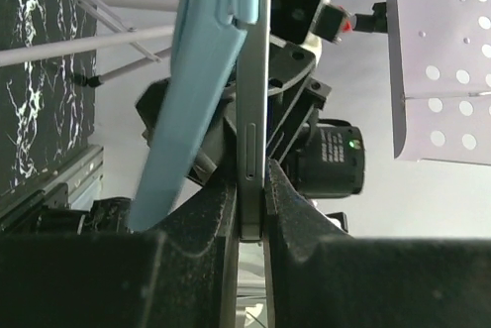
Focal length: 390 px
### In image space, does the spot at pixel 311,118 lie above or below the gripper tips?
Above.

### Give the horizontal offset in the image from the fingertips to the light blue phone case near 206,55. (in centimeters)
1.0 cm to the left.

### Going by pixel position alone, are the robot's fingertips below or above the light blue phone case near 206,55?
Below.

